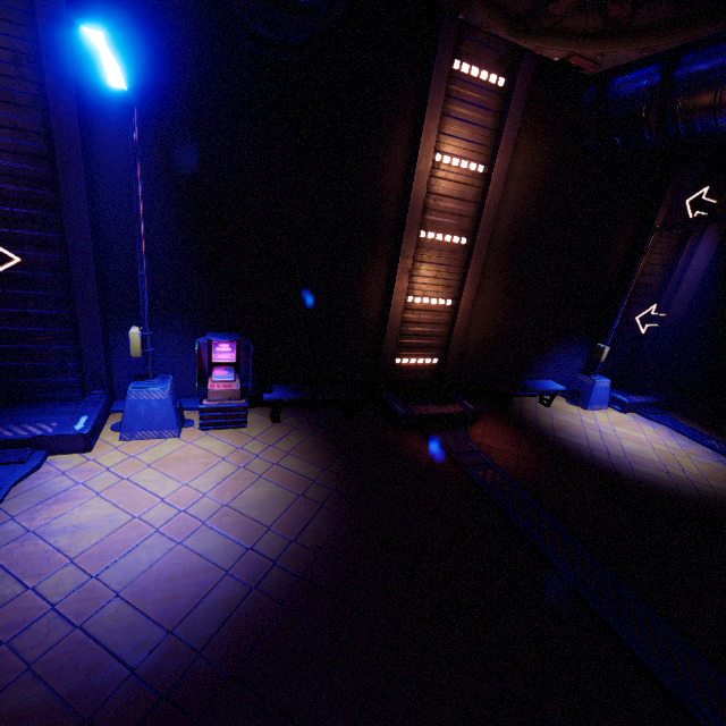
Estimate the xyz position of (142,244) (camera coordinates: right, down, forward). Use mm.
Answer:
(-3856, -2072, 6344)

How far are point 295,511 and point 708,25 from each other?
10.3m

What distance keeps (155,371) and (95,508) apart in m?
3.48

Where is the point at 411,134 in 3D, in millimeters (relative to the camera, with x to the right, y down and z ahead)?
(1093, -5180, 8227)

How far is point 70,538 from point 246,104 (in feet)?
25.7

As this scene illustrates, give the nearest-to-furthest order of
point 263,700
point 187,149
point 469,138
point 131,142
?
point 263,700 < point 131,142 < point 187,149 < point 469,138

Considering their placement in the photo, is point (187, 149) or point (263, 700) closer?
point (263, 700)

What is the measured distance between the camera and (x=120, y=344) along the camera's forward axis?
7793mm

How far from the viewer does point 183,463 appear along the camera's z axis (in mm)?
6723

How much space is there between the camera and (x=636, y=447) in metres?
10.1

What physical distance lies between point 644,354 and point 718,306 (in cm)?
546

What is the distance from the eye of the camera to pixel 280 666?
13.0ft

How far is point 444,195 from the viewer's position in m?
8.86

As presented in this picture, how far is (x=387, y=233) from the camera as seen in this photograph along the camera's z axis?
8914mm

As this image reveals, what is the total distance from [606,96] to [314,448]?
10726 mm

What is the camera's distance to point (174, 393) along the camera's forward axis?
24.9 ft

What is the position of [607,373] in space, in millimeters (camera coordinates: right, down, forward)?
(9312, 411, 13828)

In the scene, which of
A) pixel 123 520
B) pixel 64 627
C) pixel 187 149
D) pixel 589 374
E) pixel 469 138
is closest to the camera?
pixel 64 627

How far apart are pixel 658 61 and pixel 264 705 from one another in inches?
517

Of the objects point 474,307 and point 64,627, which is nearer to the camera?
point 64,627

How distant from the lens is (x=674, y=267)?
12.7 meters

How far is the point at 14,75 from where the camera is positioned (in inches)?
223

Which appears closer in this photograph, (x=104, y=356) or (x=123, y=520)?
(x=123, y=520)
